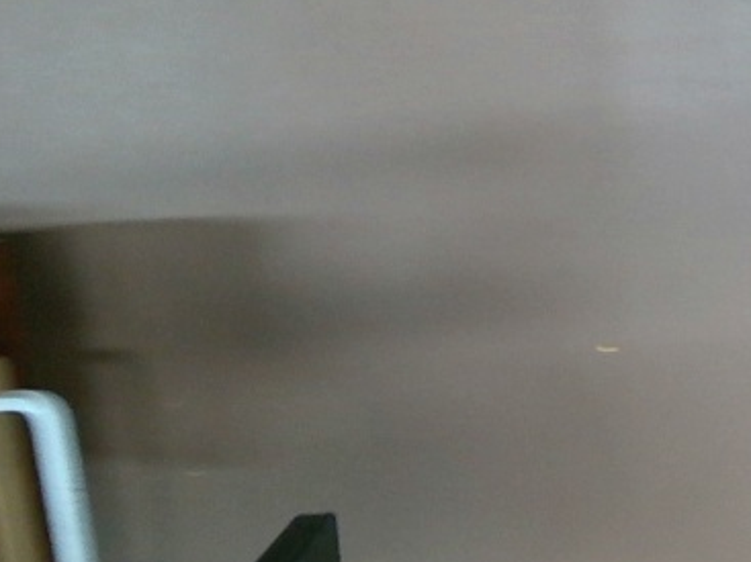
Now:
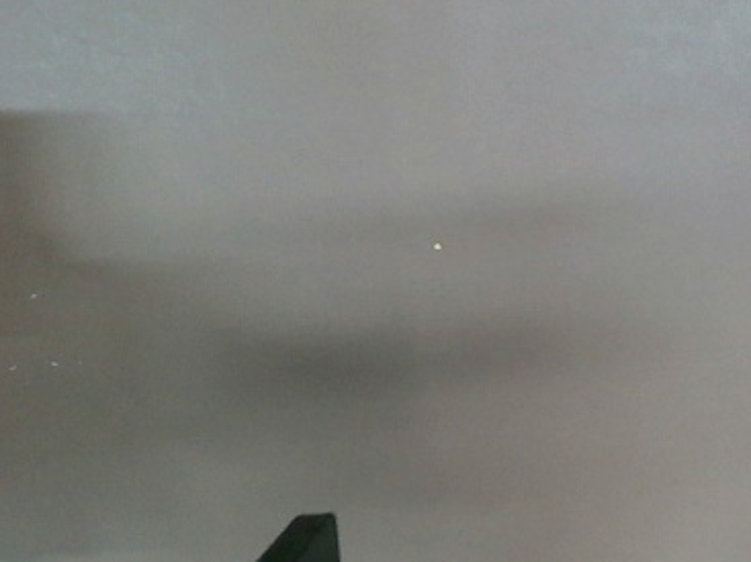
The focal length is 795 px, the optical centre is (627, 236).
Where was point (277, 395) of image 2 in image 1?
[428, 509]
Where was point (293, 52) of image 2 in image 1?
[446, 152]
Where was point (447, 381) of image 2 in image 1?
[609, 491]
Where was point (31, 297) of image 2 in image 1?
[166, 411]
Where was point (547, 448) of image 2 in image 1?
[714, 558]
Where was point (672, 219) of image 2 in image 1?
out of view
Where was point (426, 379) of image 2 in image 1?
[587, 490]
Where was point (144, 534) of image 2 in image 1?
out of view
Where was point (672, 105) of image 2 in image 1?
out of view
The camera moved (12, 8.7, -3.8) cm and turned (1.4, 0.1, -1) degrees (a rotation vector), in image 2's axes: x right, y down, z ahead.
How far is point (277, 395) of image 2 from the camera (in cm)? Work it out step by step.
In image 1: (428, 509)
Lens distortion: small
Corrected for the turn = (428, 509) rotated by (-1.4, -0.1, 1) degrees = (420, 527)
Disparity in x = 420 − 277 = 143 px
Pixels from centre = 420 − 627 = -207 px
Depth = (focal length × move right − pixels from centre × move ahead) / disparity = (795 × 12 − (-207) × (-3.8)) / 143 = (9540 − 786.6) / 143 = 8753.4 / 143 = 61.2 cm
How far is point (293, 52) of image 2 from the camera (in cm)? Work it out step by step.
In image 1: (446, 152)
Lens distortion: small
Corrected for the turn = (446, 152) rotated by (-1.4, -0.1, 1) degrees = (446, 168)
Disparity in x = 446 − 293 = 153 px
Pixels from centre = 446 − 627 = -181 px
Depth = (focal length × move right − pixels from centre × move ahead) / disparity = (795 × 12 − (-181) × (-3.8)) / 153 = (9540 − 687.8) / 153 = 8852.2 / 153 = 57.9 cm
